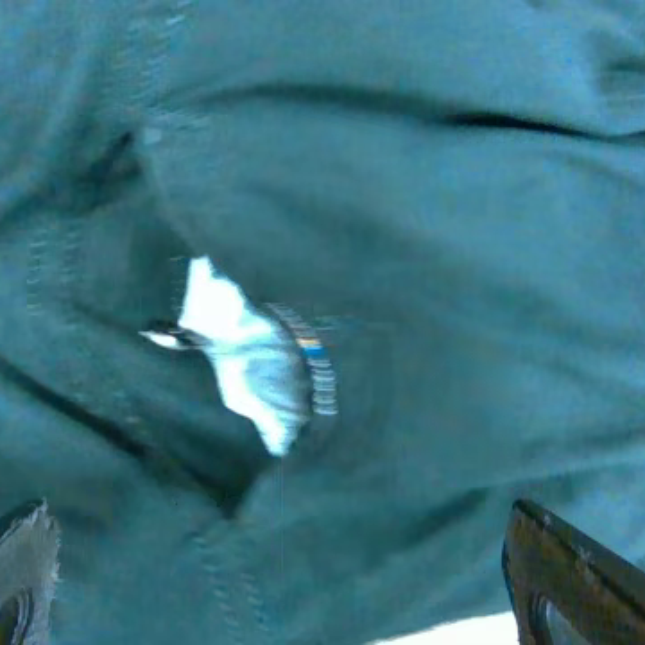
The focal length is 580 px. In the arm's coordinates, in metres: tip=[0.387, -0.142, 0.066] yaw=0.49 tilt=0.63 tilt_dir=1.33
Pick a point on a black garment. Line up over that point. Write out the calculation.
Black garment: pixel (529, 187)
Going straight down, the gripper lands at: (163, 441)
Error right in the image ≈ 0.125 m
Error up in the image ≈ 0.082 m
Image right, in the arm's axes = (cos(yaw), sin(yaw)) = (cos(0.49), sin(0.49)) = (0.882, 0.471)
Image up, in the arm's axes = (-sin(yaw), cos(yaw)) = (-0.471, 0.882)
Move = error right · image right + error up · image up = 0.125 · (0.882, 0.471) + 0.082 · (-0.471, 0.882) = (0.072, 0.131) m
New position = tip + move = (0.387, -0.142) + (0.072, 0.131) = (0.459, -0.011) m
Distance to move = √(0.072² + 0.131²) = 0.149 m
Lined up already (within 0.02 m)? 0.149 ≥ 0.02, so no
